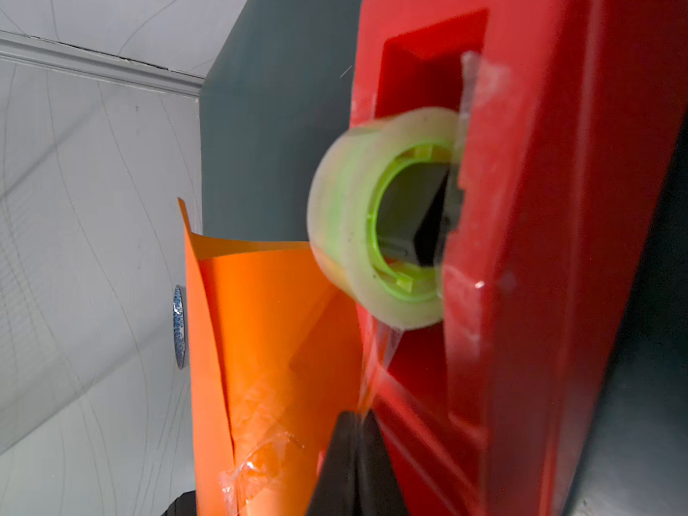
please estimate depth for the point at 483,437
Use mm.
73

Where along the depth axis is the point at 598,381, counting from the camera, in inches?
3.7

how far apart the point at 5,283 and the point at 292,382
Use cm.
65.5

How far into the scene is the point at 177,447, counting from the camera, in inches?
26.9

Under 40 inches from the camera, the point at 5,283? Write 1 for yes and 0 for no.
1

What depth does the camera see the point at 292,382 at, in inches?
5.3

